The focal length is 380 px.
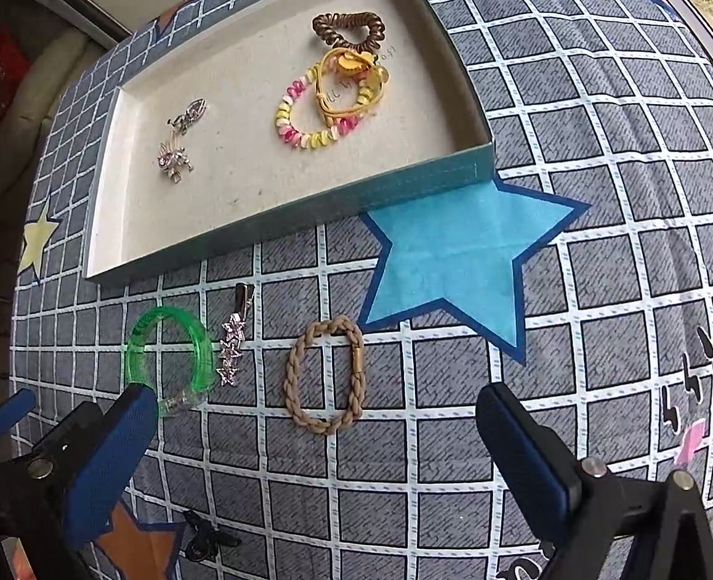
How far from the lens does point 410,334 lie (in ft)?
0.62

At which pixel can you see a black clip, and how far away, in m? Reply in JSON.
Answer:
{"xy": [205, 536], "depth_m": 0.191}

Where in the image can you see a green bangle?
(169, 354)

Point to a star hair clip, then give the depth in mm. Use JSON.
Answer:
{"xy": [234, 343], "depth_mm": 213}

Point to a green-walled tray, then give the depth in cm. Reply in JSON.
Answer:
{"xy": [300, 219], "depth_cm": 20.3}

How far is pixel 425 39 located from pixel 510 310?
182 millimetres

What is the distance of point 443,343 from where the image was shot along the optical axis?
0.597ft

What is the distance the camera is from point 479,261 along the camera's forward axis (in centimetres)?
18.3

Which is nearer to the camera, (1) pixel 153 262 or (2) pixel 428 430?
(2) pixel 428 430

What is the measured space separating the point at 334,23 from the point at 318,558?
354mm

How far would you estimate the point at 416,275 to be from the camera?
0.631ft

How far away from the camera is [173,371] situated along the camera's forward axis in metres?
0.23

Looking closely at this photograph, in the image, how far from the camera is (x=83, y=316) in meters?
0.28

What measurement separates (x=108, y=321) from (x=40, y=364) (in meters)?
0.15

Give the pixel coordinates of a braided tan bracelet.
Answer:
(324, 373)

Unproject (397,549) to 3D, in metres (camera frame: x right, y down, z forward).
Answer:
(0.026, 0.138, 0.167)

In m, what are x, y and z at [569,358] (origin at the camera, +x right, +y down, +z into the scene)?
(0.104, 0.033, 0.160)

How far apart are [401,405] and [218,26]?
326 mm

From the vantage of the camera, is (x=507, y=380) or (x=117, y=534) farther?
(x=117, y=534)

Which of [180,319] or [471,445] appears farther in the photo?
[180,319]

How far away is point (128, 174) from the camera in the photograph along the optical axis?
0.950 ft

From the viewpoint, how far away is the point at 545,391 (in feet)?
0.53
